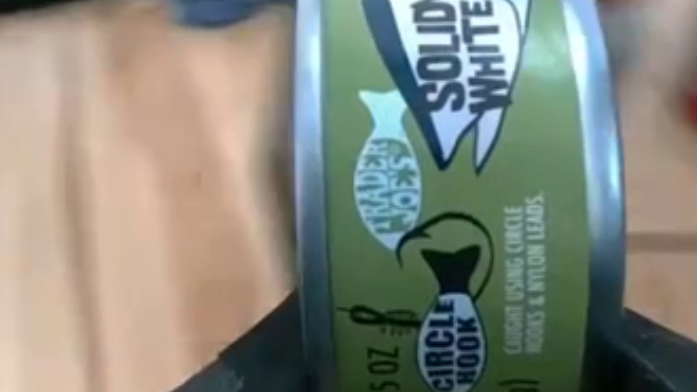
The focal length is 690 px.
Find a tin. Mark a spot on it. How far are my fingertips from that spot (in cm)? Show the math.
Where the fingertips would meet: pixel (448, 304), depth ≈ 10.9 cm
Tin: pixel (448, 202), depth ≈ 7.7 cm
Ahead = object depth − fingertip depth = 7.7 − 10.9 = -3.2 cm
Right of the fingertips ≈ -0.3 cm
Down from the fingertips ≈ -1.7 cm
Distance = √(ahead² + right² + down²) = √((-3.2)² + (-0.3)² + (-1.7)²) = 3.6 cm
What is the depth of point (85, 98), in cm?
51.3
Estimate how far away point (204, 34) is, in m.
0.57
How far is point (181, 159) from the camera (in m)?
0.47
